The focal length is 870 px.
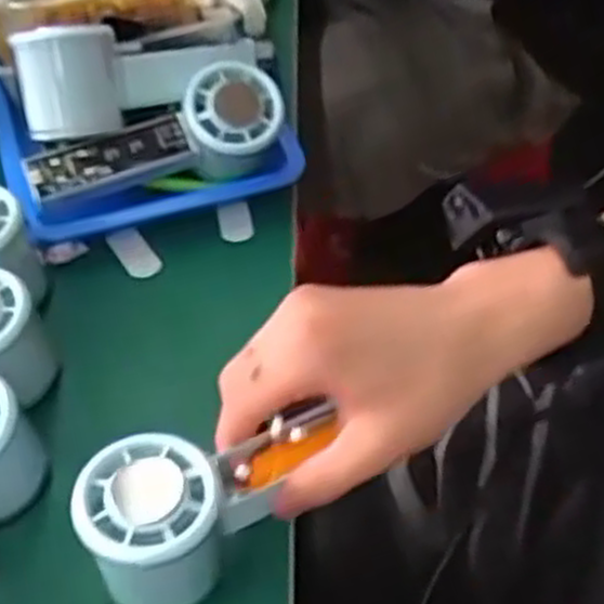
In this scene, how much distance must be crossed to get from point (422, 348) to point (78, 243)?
0.781 feet

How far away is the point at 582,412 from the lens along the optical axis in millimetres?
461

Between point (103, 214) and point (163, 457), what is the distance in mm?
197

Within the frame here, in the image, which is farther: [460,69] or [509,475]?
[460,69]

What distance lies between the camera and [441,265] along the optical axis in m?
1.229

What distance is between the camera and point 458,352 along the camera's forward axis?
0.366 meters

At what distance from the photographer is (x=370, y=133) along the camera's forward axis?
888mm

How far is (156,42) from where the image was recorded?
0.525m

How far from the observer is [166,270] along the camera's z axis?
51.3cm

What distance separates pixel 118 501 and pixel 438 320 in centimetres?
15.0

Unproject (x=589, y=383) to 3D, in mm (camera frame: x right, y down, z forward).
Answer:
(155, 45, 476)

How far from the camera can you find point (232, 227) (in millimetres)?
530

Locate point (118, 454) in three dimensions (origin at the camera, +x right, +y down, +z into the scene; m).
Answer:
(-0.075, 0.062, 0.351)

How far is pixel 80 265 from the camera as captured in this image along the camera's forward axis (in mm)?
506

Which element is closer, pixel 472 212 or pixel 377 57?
pixel 472 212

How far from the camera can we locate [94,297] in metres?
0.494

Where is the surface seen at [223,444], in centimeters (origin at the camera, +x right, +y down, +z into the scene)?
(-3.4, 6.2, 37.3)

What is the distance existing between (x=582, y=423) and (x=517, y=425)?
1.28 inches

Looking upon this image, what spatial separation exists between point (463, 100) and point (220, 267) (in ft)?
1.482

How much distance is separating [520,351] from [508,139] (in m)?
0.599
